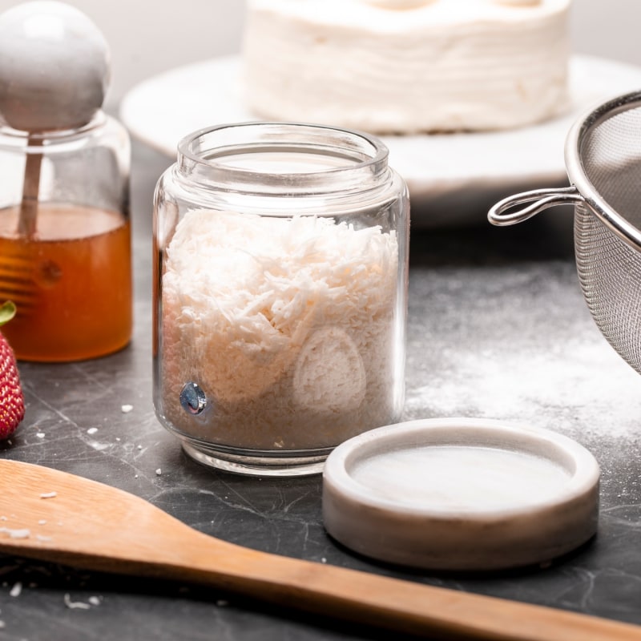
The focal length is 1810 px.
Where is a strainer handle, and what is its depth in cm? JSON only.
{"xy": [535, 205], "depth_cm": 66.3}
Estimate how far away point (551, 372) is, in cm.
77.7
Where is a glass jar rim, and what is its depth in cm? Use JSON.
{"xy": [280, 140], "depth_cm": 69.8}
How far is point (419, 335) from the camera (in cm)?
82.6
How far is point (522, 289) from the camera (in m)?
0.892
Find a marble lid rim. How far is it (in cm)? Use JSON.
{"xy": [477, 425], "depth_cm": 65.5}
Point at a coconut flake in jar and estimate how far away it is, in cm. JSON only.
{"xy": [279, 293], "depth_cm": 64.1}
